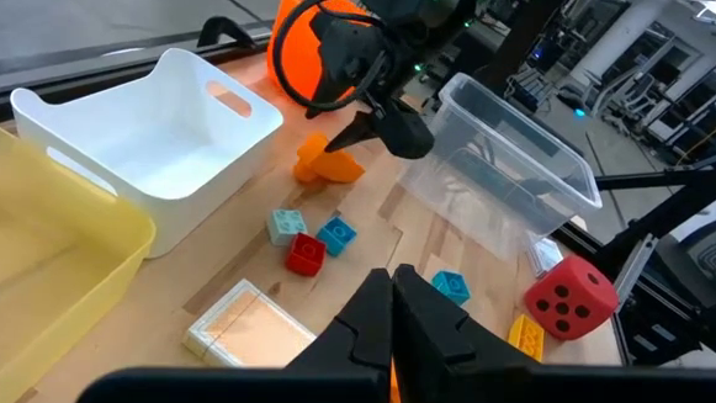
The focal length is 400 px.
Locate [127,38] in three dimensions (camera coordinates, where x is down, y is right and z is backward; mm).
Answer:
(-890, -1262, -2164)

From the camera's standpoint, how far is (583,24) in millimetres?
4580

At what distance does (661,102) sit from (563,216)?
540.2 cm

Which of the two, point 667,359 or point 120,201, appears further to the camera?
point 667,359

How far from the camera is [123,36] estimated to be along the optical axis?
2162 millimetres

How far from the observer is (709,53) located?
14.379 feet

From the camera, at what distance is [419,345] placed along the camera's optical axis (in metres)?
0.07

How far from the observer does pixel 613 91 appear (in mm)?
4836

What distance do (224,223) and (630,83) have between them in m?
5.64

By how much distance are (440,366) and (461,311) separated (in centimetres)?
1.9

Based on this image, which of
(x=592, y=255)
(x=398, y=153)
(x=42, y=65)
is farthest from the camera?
(x=42, y=65)

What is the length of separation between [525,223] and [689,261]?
2.28 meters

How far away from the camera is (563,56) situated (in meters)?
4.74

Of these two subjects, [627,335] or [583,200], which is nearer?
[583,200]

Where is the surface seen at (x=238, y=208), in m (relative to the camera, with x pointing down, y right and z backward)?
(0.008, -0.123, -0.405)

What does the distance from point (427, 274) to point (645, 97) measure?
5521 millimetres

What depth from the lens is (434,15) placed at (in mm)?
325

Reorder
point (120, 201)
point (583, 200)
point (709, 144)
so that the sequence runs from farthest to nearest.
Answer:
point (709, 144), point (583, 200), point (120, 201)

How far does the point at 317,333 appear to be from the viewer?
1.140ft

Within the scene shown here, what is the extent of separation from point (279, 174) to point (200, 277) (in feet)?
0.59

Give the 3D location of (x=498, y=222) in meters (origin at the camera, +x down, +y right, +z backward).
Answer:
(0.030, 0.196, -0.563)

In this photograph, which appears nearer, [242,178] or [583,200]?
[242,178]

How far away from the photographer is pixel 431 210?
0.59m
